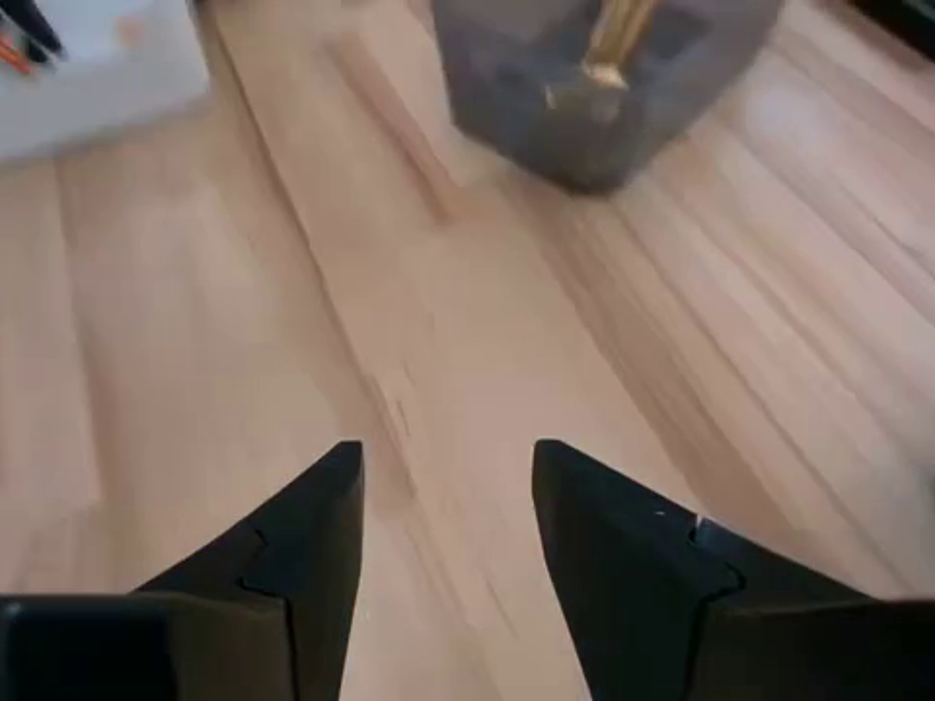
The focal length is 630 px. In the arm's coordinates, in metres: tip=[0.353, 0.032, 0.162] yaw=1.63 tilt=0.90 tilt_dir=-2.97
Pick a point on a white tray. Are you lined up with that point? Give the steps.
White tray: at (34, 78)
Spot straight below the gripper: (481, 611)
Error right in the image ~ -0.252 m
Error up in the image ~ 0.300 m
Image right, in the arm's axes = (cos(yaw), sin(yaw)) = (cos(1.63), sin(1.63)) = (-0.059, 0.998)
Image up, in the arm's axes = (-sin(yaw), cos(yaw)) = (-0.998, -0.059)
Move = error right * image right + error up * image up = -0.252 * (-0.059, 0.998) + 0.300 * (-0.998, -0.059) = (-0.285, -0.269) m
New position = tip + move = (0.353, 0.032) + (-0.285, -0.269) = (0.068, -0.237) m
Distance to move = sqrt((-0.285)**2 + (-0.269)**2) = 0.392 m
Lined up (within 0.02 m)? 0.392 >= 0.02, so no
